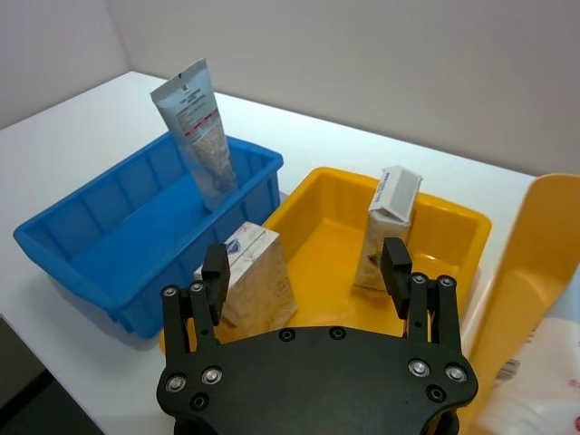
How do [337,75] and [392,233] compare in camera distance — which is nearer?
[392,233]

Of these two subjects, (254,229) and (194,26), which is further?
(194,26)

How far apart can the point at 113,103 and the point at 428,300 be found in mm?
747

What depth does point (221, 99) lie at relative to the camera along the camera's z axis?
26.73 inches

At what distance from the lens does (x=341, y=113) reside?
564 millimetres

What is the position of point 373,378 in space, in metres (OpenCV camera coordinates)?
(0.024, 0.048, 0.104)

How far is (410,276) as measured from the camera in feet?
0.522

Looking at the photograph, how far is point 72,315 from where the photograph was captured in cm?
36.2

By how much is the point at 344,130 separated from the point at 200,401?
50.1 centimetres

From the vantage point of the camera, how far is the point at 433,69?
0.441 m

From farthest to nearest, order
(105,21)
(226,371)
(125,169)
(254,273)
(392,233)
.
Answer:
(105,21) > (125,169) > (392,233) > (254,273) > (226,371)

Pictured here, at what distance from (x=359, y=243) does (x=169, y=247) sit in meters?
0.219

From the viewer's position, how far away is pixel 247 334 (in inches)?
10.95

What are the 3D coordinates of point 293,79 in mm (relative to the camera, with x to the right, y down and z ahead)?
(3, -221, 574)

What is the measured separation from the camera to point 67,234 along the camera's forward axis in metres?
0.406

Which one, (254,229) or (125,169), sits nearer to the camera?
(254,229)

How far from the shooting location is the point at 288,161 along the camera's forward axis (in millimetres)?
517

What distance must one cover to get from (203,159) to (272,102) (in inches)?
11.68

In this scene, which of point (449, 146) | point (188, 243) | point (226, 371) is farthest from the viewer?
point (449, 146)

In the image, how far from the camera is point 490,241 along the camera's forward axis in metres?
0.380

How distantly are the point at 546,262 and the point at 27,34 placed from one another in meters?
0.888

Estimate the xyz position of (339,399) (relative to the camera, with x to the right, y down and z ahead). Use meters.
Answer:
(0.013, 0.051, 0.099)

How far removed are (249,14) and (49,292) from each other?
18.37 inches
